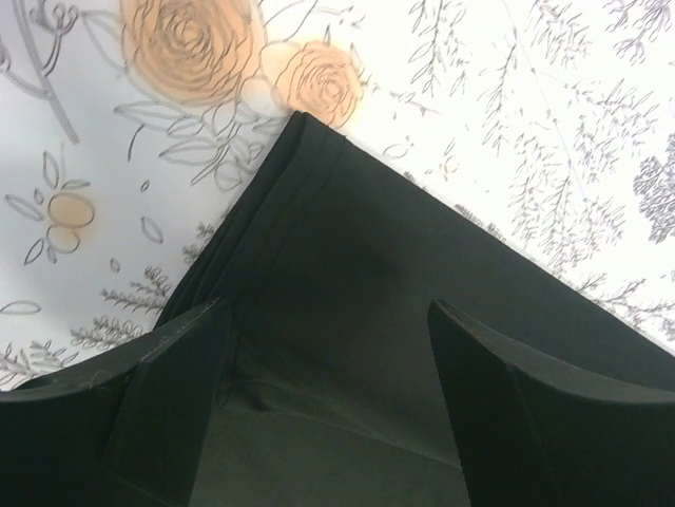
- Fingertips to the black cloth at pixel (331, 258), what's the distance? Report lengths in centimeters. No need to be exact. Write numbers in words.
- two centimetres
